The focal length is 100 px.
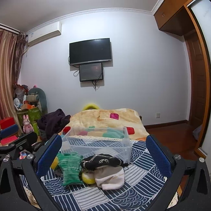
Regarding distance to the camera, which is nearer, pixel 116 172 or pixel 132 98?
pixel 116 172

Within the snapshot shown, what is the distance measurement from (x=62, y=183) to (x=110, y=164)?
15.9 centimetres

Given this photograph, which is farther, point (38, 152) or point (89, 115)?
point (89, 115)

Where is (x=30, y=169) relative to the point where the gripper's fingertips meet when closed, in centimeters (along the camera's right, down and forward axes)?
(-5.3, 0.7, -8.2)

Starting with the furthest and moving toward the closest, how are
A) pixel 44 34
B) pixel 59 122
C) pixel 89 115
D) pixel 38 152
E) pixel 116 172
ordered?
pixel 44 34 > pixel 89 115 > pixel 59 122 > pixel 116 172 > pixel 38 152

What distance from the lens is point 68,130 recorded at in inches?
30.96

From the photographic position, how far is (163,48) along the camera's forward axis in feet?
4.887

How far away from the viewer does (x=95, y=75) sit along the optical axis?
1.565m

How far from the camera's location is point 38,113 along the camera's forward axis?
4.980 feet

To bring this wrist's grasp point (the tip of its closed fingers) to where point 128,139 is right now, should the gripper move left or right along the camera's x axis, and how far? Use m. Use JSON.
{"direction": "right", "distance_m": 0.082}

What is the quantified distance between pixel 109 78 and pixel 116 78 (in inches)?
4.72

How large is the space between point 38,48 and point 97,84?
155.5 centimetres

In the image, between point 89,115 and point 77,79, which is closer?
point 89,115

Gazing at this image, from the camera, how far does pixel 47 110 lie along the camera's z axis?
1763mm

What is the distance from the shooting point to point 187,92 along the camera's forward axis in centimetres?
164.2

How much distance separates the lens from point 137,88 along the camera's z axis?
1665mm

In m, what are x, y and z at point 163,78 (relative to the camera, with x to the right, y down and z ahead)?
(1.091, -0.509, 1.613)

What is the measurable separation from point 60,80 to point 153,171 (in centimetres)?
183.9

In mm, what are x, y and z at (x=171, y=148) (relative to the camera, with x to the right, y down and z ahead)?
(956, 611, 1109)

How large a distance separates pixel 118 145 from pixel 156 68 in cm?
169.3

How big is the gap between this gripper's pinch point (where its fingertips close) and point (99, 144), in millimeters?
328

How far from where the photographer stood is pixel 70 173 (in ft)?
0.689

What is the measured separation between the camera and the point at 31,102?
5.085 feet

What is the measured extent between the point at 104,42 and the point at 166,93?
57.48 inches

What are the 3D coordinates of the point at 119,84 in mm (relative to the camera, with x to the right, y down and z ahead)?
(234, -357, 1659)

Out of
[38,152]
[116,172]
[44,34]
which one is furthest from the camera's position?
[44,34]

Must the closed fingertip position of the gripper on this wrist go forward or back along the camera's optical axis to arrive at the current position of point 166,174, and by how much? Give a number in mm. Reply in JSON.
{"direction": "back", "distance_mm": 71}
